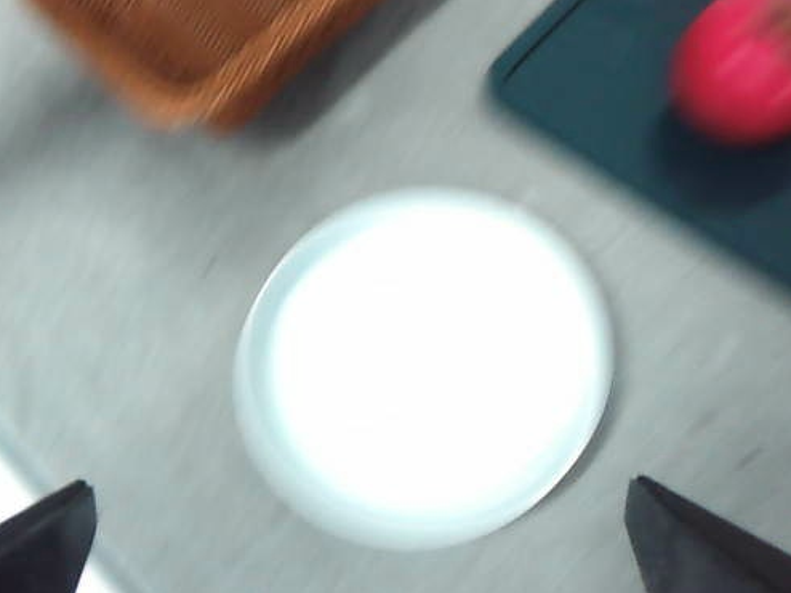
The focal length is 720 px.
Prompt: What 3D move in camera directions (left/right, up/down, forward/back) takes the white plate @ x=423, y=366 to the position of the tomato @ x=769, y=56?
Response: right: 15.4 centimetres; up: 14.4 centimetres; back: 4.5 centimetres

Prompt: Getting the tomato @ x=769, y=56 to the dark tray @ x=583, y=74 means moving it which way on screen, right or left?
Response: left

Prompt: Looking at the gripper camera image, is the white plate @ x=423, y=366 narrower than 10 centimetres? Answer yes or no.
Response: no

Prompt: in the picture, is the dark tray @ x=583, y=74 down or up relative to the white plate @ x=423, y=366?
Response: up

